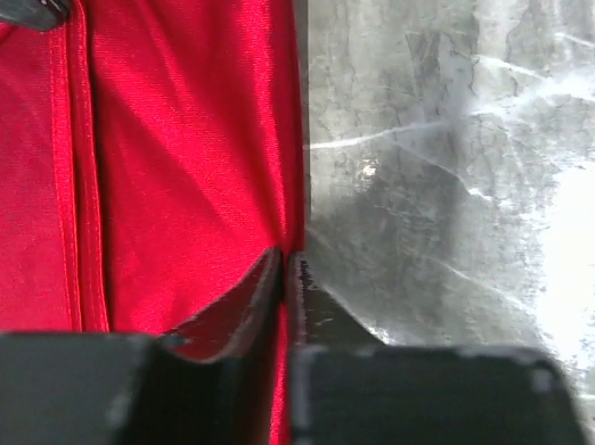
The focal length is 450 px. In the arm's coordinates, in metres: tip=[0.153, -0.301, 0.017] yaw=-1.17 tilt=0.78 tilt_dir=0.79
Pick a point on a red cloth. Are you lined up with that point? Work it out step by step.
Red cloth: pixel (124, 141)
Spot straight below the gripper: (288, 259)
Gap right in the image ≈ -0.064 m
Gap up in the image ≈ 0.038 m
Image right, in the arm's axes = (cos(yaw), sin(yaw)) = (cos(-1.17), sin(-1.17)) = (0.390, -0.921)
Image up, in the arm's axes = (-sin(yaw), cos(yaw)) = (0.921, 0.390)
Move = gap right × image right + gap up × image up = -0.064 × (0.390, -0.921) + 0.038 × (0.921, 0.390) = (0.010, 0.074) m
Goal = tip + move = (0.153, -0.301) + (0.010, 0.074) = (0.163, -0.227) m
Distance to move = √(0.010² + 0.074²) = 0.075 m
Lined up (within 0.02 m)? 0.075 ≥ 0.02, so no
